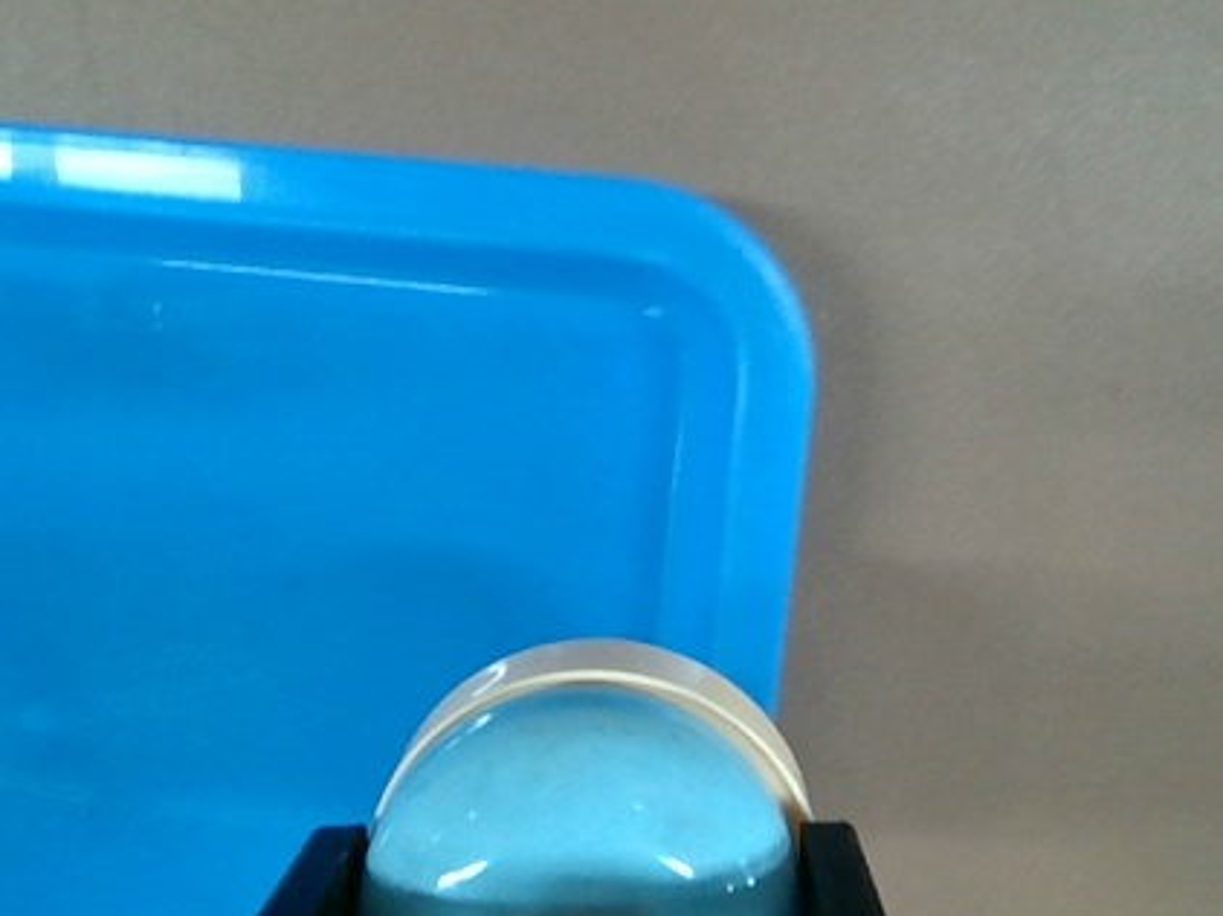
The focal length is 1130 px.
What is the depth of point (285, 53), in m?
0.227
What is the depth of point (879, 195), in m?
0.226
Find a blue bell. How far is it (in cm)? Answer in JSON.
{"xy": [589, 905], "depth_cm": 12.4}
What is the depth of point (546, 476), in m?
0.239
